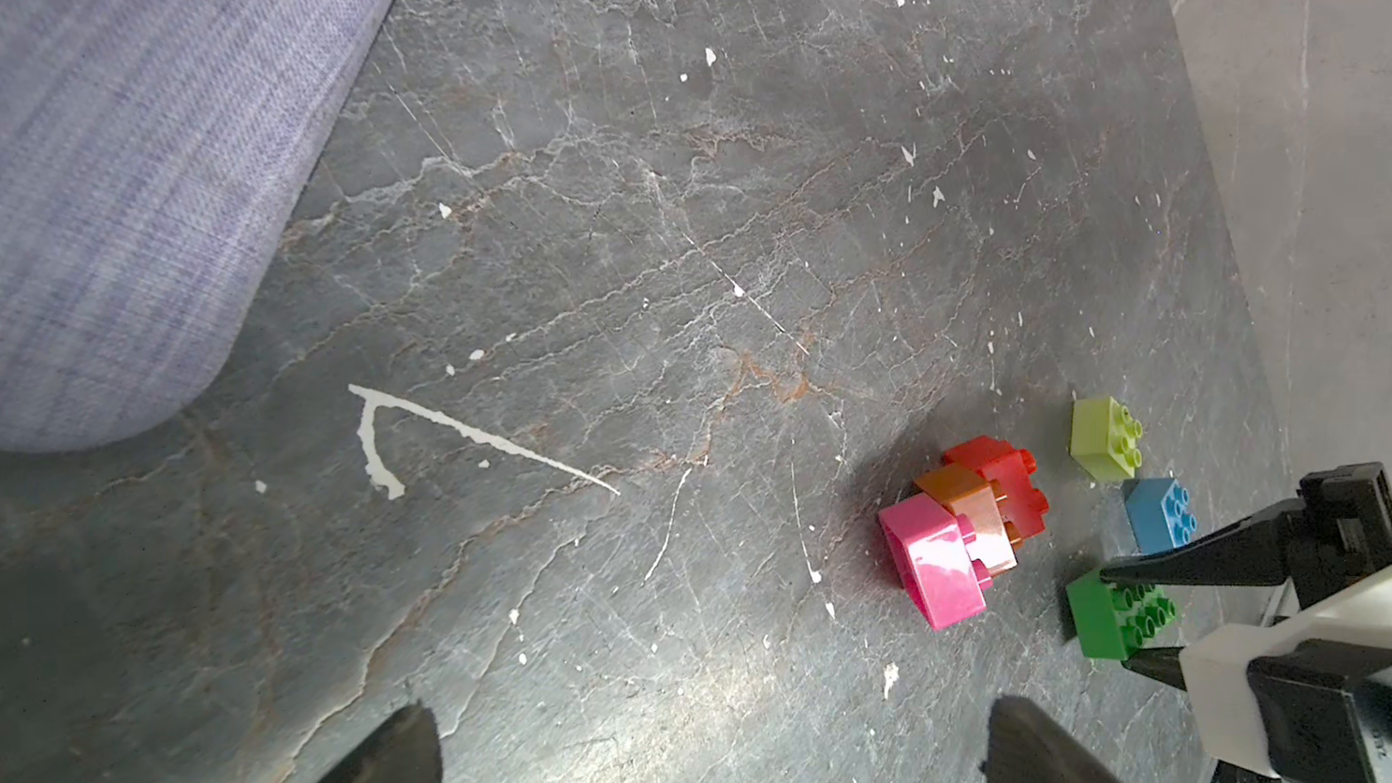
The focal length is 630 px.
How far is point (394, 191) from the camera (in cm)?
14.8
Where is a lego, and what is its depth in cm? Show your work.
Location: (1106, 431)
Opposite edges: (1105, 481), (1107, 397)
Apparent size = √((1107 − 1105)² + (481 − 397)²) = 84 px
True size ≈ 4.2 cm
Depth = focal length × true size / apparent size = 630 × 4.2 / 84 = 31.5 cm
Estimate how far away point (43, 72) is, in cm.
8.7
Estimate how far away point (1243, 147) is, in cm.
62.0
